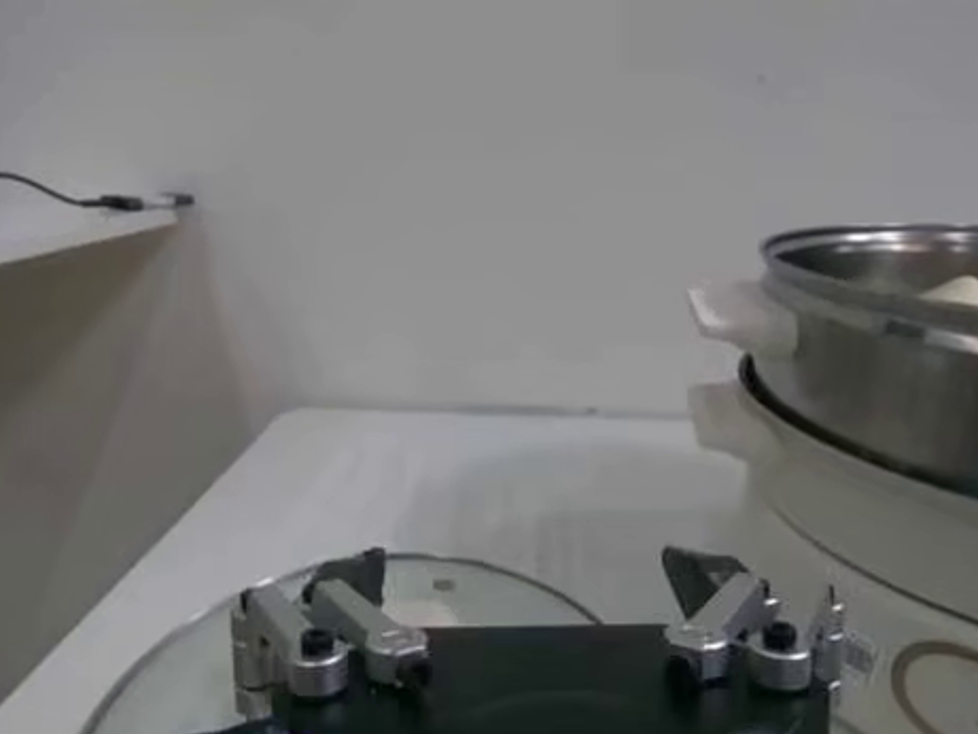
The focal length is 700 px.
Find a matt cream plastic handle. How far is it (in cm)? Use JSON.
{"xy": [741, 319], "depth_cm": 34.0}
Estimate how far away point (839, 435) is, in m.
0.30
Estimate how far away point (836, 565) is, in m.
0.32
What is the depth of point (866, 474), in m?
0.29
